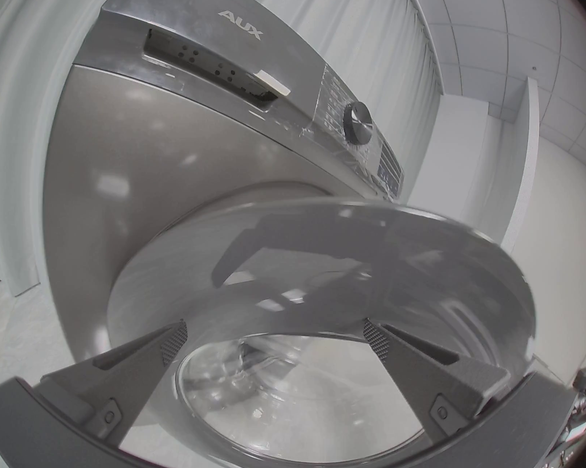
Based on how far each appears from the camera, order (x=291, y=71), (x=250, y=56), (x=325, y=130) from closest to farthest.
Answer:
(x=250, y=56), (x=291, y=71), (x=325, y=130)

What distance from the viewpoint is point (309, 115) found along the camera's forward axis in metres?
0.17

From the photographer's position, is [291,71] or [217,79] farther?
[291,71]

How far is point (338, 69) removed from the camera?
74.6 cm

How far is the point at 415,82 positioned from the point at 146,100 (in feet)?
7.21

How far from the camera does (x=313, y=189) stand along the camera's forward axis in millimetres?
243

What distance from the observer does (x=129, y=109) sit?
0.279ft

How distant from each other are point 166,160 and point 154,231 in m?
0.06

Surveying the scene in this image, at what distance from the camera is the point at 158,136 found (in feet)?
0.35

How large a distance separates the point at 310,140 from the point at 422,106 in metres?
2.33

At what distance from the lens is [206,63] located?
10.2cm

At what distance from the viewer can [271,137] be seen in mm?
166

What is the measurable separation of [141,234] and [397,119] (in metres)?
1.81

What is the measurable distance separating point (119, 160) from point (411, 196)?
276.4cm

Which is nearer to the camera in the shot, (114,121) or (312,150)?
(114,121)

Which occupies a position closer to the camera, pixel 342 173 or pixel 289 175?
pixel 289 175

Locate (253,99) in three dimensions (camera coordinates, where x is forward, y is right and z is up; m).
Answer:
(0.139, -0.032, 0.118)

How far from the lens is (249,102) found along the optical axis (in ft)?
0.45

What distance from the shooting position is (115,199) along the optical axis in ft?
0.35

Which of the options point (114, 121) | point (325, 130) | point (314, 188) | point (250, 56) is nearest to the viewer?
point (114, 121)

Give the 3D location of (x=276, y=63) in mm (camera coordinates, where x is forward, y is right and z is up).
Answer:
(129, -10, 152)

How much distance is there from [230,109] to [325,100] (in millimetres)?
110

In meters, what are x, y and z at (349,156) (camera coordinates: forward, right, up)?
(0.244, 0.080, 0.106)
